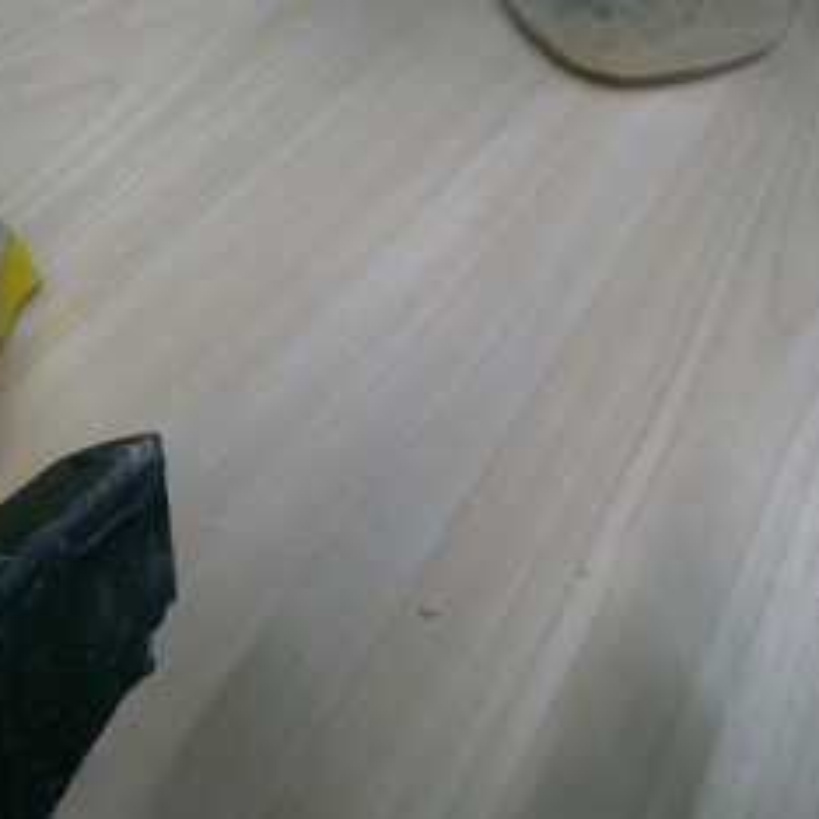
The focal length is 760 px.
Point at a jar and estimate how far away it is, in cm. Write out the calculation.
Pixel: (631, 43)
Edges: (540, 42), (771, 42)
Size in pixels = 771 - 540 = 231 px
Physical size ≈ 6.6 cm
Distance = focal length * physical size / size in pixels = 760 * 6.6 / 231 = 21.7 cm
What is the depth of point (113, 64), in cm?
19.0
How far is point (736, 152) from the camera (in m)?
0.18
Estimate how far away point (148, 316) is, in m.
0.15
